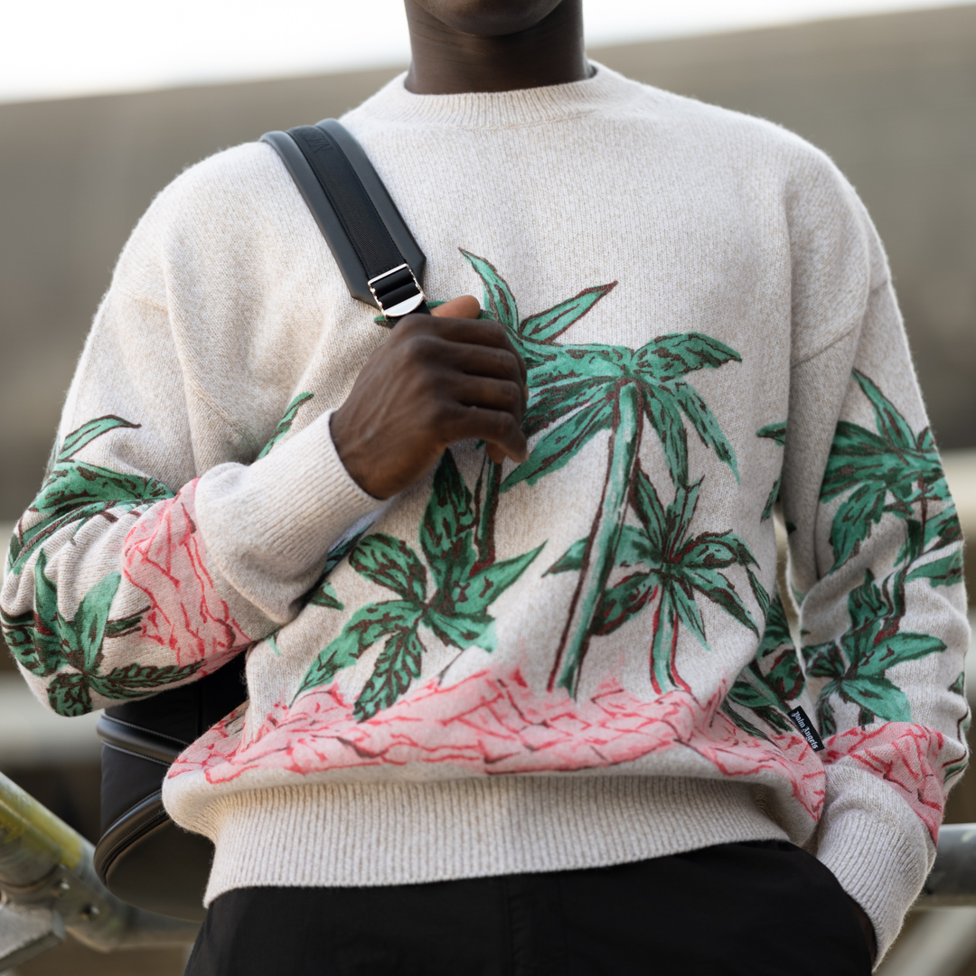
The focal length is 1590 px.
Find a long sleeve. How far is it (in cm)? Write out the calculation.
Location: (876, 596)
Edges: (852, 192), (881, 953)
Size in pixels = √((881 − 852)² + (953 − 192)²) = 762 px
Physical size ≈ 58.1 cm
Distance = focal length × physical size ÷ size in pixels = 1590 × 58.1 ÷ 762 = 121.2 cm
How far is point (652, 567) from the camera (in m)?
1.064
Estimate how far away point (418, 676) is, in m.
1.020
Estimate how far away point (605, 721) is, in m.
1.006
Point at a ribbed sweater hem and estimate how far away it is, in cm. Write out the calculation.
Location: (467, 830)
Edges: (199, 830), (765, 815)
Size in pixels = √((765 − 199)² + (830 − 815)²) = 566 px
Physical size ≈ 35.6 cm
Distance = focal length × physical size ÷ size in pixels = 1590 × 35.6 ÷ 566 = 100.0 cm
